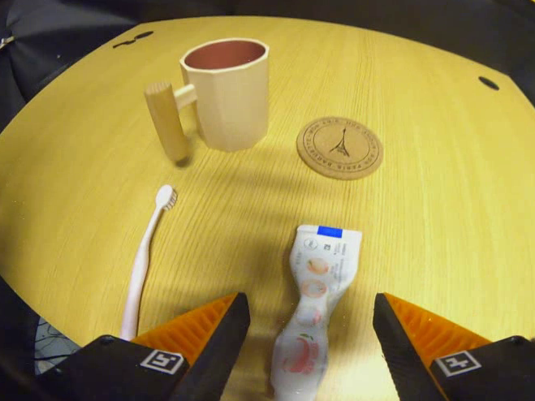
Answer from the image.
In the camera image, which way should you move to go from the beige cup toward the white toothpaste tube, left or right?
right
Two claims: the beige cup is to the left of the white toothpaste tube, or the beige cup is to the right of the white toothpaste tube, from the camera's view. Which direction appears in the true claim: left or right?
left
